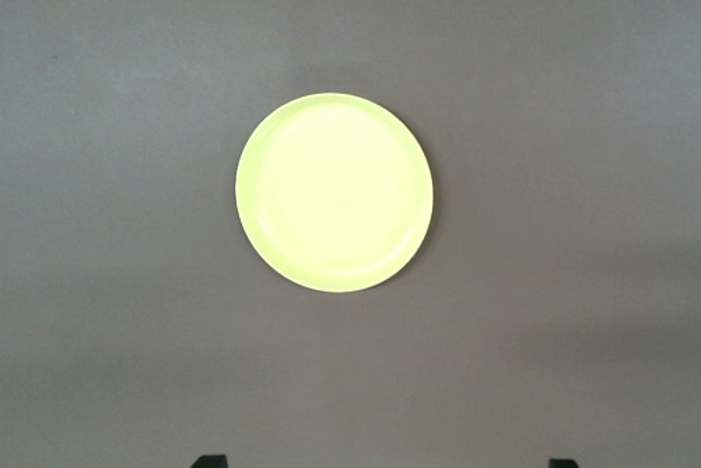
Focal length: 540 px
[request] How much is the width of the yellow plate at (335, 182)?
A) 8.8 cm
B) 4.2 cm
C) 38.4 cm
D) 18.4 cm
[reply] D)
